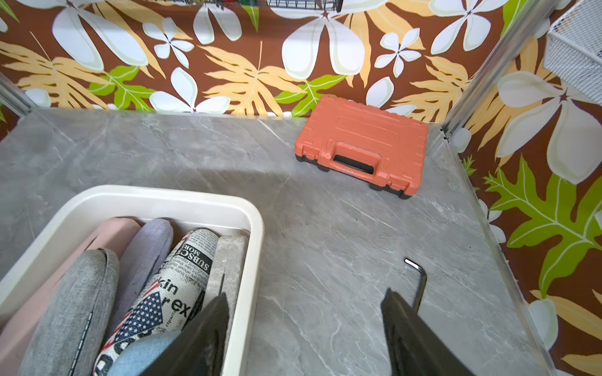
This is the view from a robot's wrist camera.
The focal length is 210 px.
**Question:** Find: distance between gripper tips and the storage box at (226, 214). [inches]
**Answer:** About 7.8 in.

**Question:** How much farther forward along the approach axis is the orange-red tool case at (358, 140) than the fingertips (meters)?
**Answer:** 0.394 m forward.

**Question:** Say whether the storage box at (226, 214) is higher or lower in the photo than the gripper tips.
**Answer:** Higher.

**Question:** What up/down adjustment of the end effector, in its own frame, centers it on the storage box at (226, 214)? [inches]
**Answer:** 2.4 in down.

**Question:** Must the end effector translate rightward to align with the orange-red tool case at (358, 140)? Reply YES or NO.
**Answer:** YES.

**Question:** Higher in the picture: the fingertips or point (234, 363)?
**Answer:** The fingertips.

